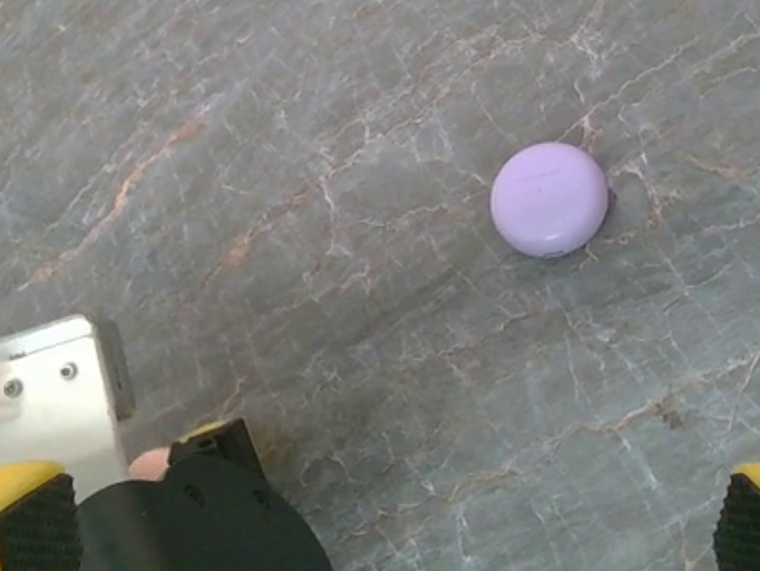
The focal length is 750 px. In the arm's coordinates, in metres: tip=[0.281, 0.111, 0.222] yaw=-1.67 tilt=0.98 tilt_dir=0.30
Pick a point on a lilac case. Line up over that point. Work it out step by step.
Lilac case: pixel (550, 198)
Going straight down, the gripper lands at: (699, 524)
Gap right in the image ≈ -0.034 m
Gap up in the image ≈ 0.124 m
Image right, in the arm's axes = (cos(yaw), sin(yaw)) = (cos(-1.67), sin(-1.67)) = (-0.099, -0.995)
Image up, in the arm's axes = (-sin(yaw), cos(yaw)) = (0.995, -0.099)
Move = gap right × image right + gap up × image up = -0.034 × (-0.099, -0.995) + 0.124 × (0.995, -0.099) = (0.127, 0.022) m
New position = tip + move = (0.281, 0.111) + (0.127, 0.022) = (0.408, 0.133) m
Distance to move = √(0.127² + 0.022²) = 0.129 m
Lined up already (within 0.02 m)? 0.129 ≥ 0.02, so no
